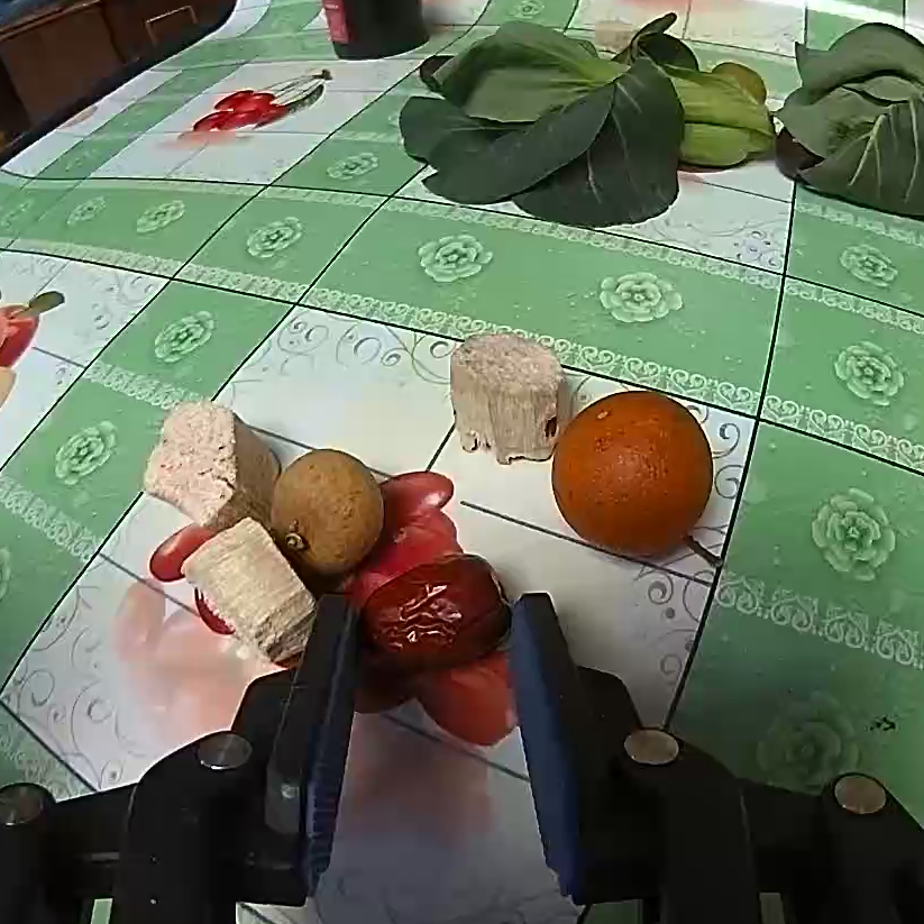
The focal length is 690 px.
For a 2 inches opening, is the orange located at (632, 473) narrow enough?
Yes
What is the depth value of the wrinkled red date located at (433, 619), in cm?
About 11.8 centimetres
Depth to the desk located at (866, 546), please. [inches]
About 5.0 inches
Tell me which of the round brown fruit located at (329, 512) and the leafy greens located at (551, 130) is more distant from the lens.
The leafy greens
